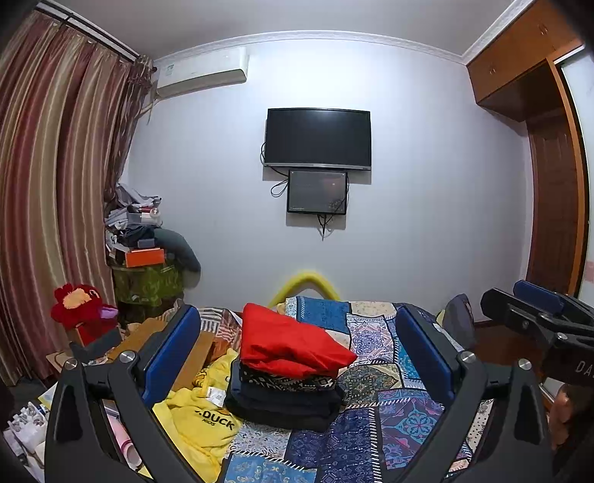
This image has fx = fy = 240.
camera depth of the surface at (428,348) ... 8.6 centimetres.
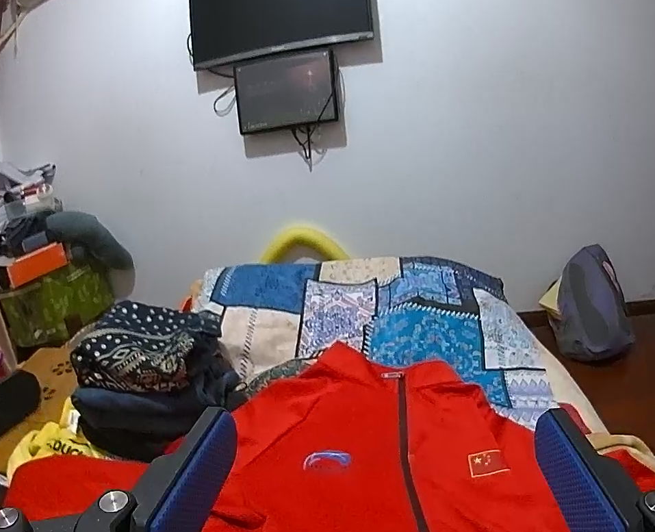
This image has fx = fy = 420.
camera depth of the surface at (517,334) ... 77.1 centimetres.
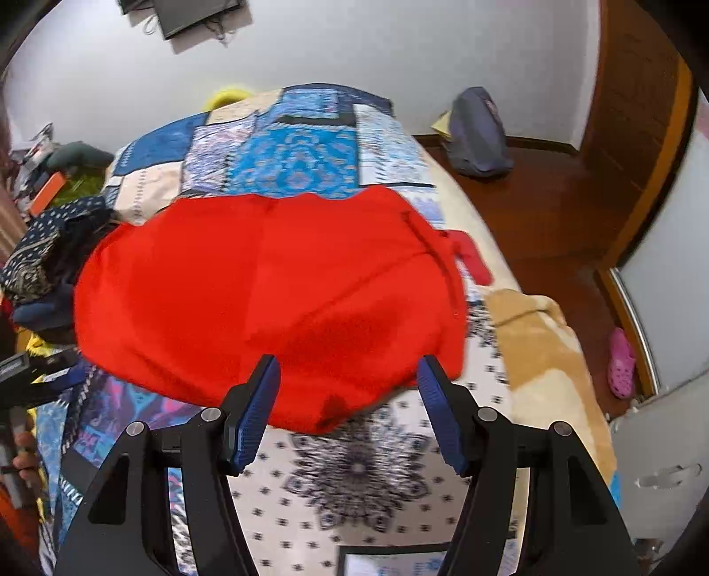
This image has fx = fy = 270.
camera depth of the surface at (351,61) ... 93.6 centimetres.
